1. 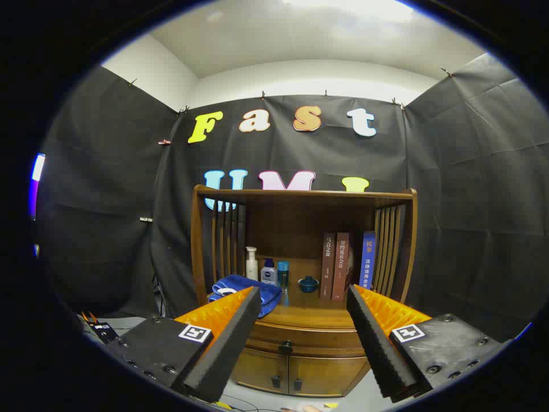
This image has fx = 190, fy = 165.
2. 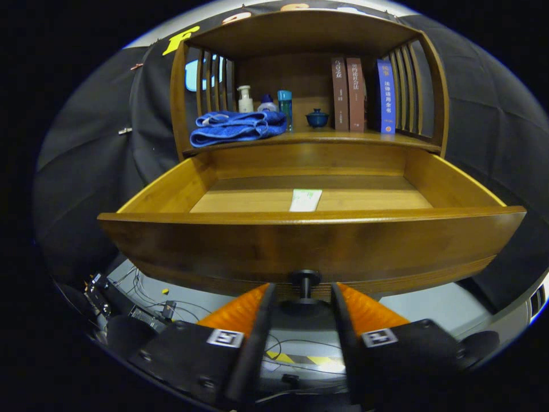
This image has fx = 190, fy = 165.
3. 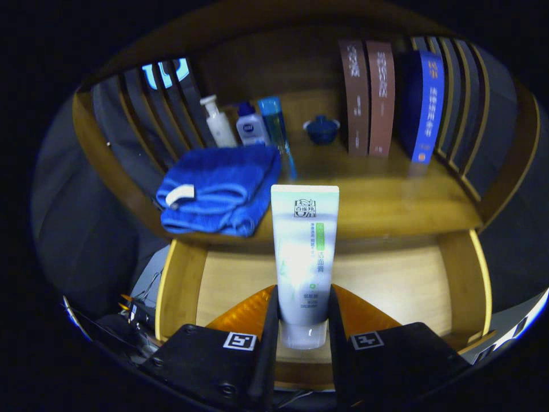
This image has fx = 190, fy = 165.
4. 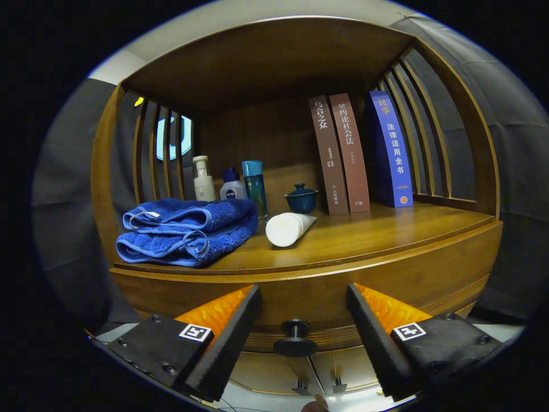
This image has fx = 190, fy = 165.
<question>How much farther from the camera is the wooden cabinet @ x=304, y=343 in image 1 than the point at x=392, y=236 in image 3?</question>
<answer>0.153m</answer>
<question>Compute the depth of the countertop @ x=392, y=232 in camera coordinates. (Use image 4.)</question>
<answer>0.171m</answer>
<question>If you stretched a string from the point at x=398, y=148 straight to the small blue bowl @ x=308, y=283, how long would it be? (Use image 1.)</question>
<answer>1.071m</answer>
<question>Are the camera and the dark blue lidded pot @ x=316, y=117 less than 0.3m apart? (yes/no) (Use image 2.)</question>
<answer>No</answer>
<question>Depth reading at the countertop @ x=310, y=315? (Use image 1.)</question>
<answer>0.421m</answer>
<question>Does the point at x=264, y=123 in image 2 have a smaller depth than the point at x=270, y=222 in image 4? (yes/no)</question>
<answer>No</answer>
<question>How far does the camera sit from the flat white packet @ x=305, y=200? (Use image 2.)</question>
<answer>0.342m</answer>
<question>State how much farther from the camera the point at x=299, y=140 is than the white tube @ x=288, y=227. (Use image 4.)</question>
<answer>0.280m</answer>
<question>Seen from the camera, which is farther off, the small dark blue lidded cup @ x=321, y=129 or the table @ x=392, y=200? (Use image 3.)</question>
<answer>The small dark blue lidded cup</answer>
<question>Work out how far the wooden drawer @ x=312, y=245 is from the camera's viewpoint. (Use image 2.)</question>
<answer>0.116m</answer>
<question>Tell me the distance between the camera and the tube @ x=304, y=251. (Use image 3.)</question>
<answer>0.109m</answer>
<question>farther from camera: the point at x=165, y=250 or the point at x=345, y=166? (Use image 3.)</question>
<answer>The point at x=165, y=250</answer>
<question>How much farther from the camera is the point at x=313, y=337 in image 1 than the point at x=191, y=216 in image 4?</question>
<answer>0.129m</answer>
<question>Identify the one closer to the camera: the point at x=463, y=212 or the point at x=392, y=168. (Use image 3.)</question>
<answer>The point at x=463, y=212</answer>
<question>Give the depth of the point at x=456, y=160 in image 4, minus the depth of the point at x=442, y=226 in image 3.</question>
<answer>0.292m</answer>
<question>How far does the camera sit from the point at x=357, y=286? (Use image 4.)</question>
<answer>0.119m</answer>
